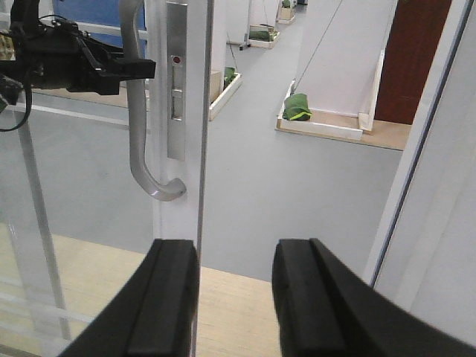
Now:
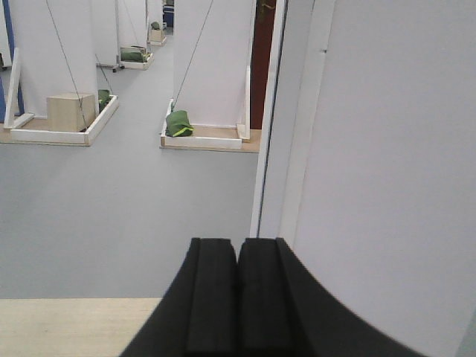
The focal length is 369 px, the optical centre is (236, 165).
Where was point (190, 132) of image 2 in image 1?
[308, 117]
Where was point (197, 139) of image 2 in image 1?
[314, 125]
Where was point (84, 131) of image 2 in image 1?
[208, 106]
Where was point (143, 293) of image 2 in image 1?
[244, 272]
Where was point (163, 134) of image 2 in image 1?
[280, 117]
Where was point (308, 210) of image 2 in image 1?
[452, 239]
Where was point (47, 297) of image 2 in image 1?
hidden
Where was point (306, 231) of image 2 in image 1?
[445, 262]
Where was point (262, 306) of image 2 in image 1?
on the gripper
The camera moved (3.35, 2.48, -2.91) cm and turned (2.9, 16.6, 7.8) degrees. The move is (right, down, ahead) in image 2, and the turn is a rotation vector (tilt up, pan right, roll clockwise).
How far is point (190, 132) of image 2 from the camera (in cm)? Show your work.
Match in image 1: (308, 117)
Lens distortion: small
Without the rotation = (308, 117) rotated by (-2.9, -16.6, -7.8) degrees = (195, 134)
Shift in x = 195 - 190 = 5 px, too small to triangulate
Depth: about 282.8 cm
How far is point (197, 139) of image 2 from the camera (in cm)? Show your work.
Match in image 1: (314, 125)
Lens distortion: small
Without the rotation = (314, 125) rotated by (-2.9, -16.6, -7.8) degrees = (201, 142)
Shift in x = 201 - 197 = 4 px, too small to triangulate
Depth: about 281.6 cm
